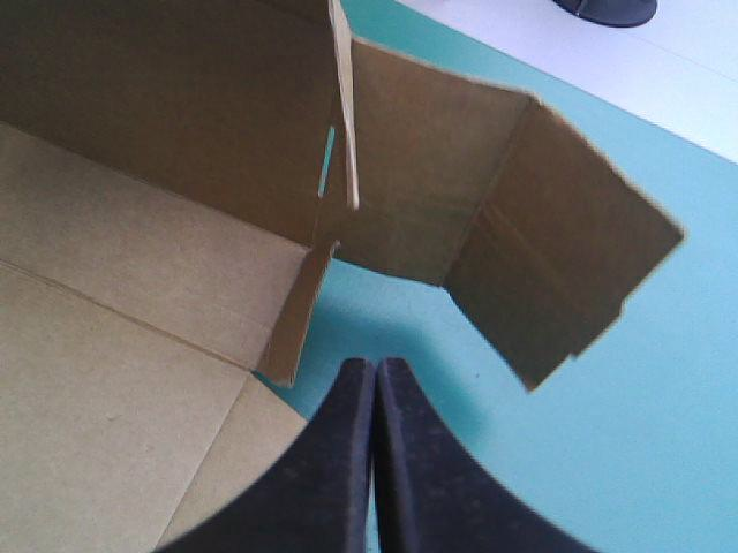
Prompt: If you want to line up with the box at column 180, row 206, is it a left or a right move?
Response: left

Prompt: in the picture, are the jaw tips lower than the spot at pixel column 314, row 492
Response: no

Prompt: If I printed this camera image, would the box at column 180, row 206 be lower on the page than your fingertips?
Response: no

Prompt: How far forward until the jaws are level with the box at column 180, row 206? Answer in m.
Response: 0.349

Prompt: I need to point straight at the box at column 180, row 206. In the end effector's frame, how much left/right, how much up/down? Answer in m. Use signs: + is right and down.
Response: [-0.157, 0.060]

